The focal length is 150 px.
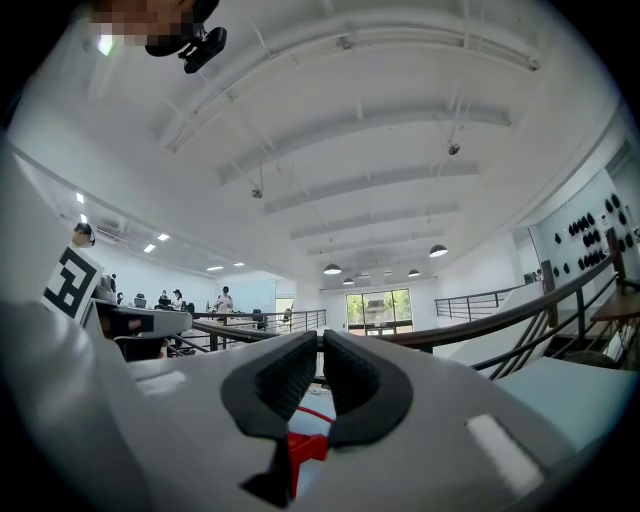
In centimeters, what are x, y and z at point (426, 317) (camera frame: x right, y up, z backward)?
(266.9, -153.4, -321.1)

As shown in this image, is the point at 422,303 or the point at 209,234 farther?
the point at 422,303

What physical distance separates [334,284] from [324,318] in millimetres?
975

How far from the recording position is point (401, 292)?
12.431 ft

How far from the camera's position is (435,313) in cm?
314.9

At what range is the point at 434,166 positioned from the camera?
131.8cm

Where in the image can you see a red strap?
(305, 446)

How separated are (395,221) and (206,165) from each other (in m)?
2.60

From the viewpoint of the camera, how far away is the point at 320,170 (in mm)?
1479

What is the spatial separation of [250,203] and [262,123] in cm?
105.8

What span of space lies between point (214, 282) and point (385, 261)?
4.63 m

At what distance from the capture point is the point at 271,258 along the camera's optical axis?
7.823ft

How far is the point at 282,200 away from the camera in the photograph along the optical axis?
1920 millimetres

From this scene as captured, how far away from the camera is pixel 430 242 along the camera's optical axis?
9.091ft

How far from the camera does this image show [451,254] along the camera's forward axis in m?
2.42

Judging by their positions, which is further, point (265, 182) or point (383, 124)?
point (265, 182)

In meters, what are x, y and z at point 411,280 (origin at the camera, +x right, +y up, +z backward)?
(2.294, -0.599, -3.465)

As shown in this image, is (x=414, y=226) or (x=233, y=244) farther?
(x=414, y=226)
